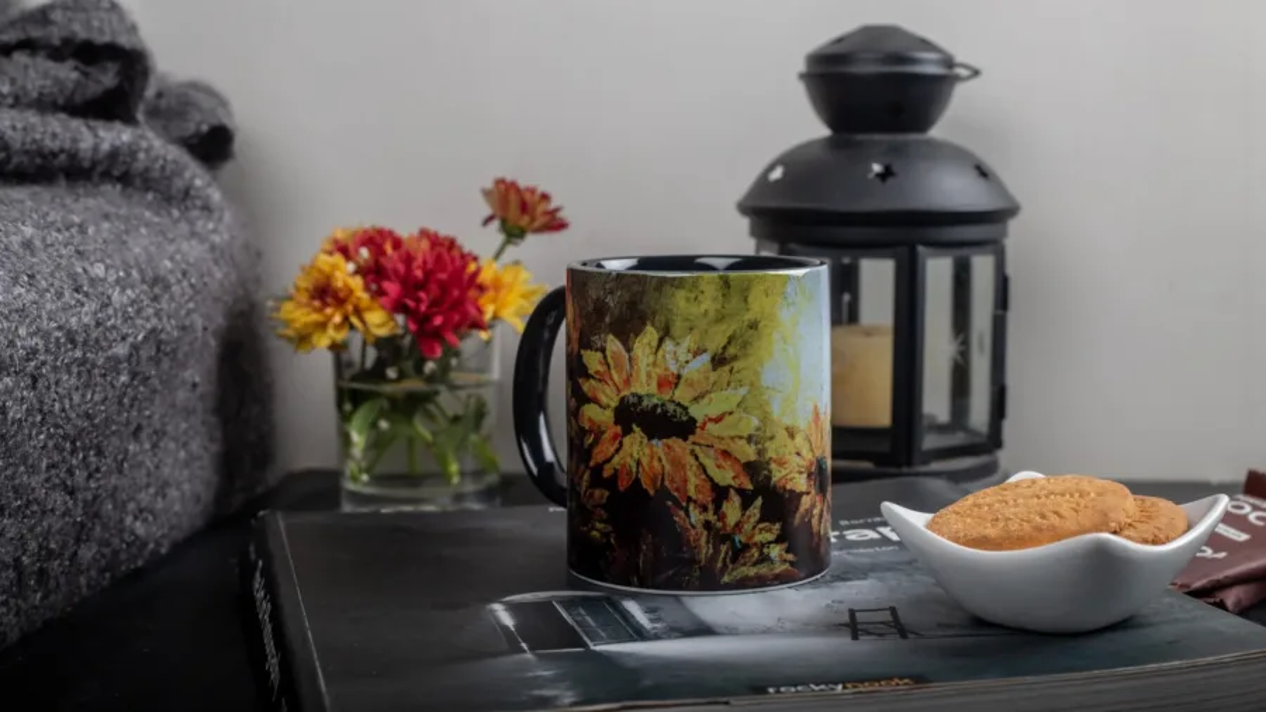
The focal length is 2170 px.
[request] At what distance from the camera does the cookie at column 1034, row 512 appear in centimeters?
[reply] About 68.0 centimeters.
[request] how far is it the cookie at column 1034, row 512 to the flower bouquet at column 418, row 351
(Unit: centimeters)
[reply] About 33.2 centimeters.
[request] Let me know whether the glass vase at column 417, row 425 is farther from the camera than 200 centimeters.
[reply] Nope.
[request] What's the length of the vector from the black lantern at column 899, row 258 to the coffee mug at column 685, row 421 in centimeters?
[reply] About 22.9 centimeters.
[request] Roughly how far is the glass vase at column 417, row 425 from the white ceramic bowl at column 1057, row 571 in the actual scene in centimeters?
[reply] About 35.3 centimeters.
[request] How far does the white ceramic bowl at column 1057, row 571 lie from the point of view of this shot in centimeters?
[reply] About 65.6 centimeters.
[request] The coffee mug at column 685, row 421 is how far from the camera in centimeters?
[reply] About 70.1 centimeters.
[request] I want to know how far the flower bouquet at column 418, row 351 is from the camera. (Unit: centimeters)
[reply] About 92.5 centimeters.
